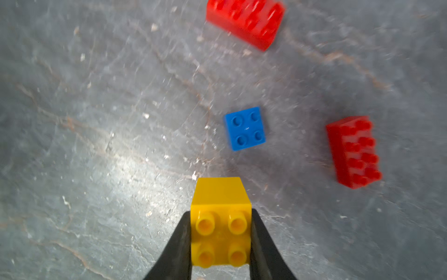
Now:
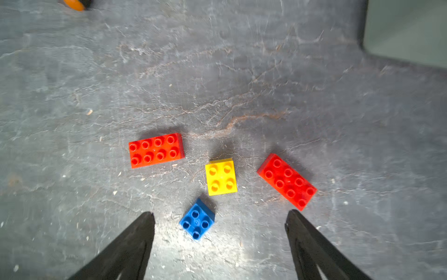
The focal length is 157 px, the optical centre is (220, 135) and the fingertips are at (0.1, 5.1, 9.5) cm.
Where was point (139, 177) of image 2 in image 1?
[196, 33]
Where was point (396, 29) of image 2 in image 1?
out of view
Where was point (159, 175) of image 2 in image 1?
[222, 50]
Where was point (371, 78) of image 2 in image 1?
out of view
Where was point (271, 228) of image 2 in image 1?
[303, 190]
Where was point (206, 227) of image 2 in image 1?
[257, 140]
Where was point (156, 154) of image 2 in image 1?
[240, 20]
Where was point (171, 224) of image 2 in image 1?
[203, 117]
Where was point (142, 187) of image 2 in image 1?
[193, 48]
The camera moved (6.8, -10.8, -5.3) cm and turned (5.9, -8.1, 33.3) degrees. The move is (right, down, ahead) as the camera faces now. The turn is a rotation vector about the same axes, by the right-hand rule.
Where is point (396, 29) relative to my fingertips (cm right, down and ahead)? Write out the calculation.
Match in image 1: out of view, so can't triangulate
Estimated depth ≈ 16.6 cm
Right of the camera ≈ 18.8 cm
Down from the camera ≈ -10.4 cm
From the fingertips = (right, down, depth) − fingertips = (18.8, -10.4, 16.6) − (0.1, 5.1, 9.5) = (18.7, -15.5, 7.1) cm
If I closed now, would that point be between the fingertips? no
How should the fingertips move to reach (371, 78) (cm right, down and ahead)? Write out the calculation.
Match in image 1: out of view, so can't triangulate
Estimated depth ≈ 21.3 cm
Right of the camera ≈ 20.6 cm
Down from the camera ≈ -7.2 cm
From the fingertips = (right, down, depth) − fingertips = (20.6, -7.2, 21.3) − (0.1, 5.1, 9.5) = (20.5, -12.3, 11.8) cm
If I closed now, would that point be between the fingertips? no
